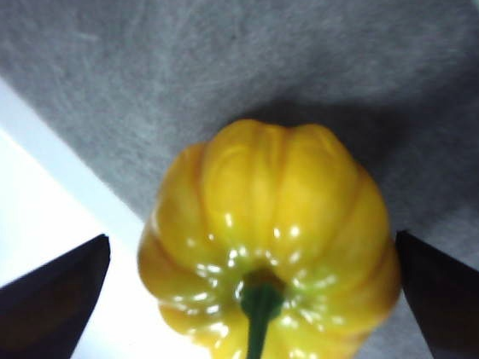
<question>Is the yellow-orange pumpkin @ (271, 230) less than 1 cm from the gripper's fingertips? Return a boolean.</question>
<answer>false</answer>
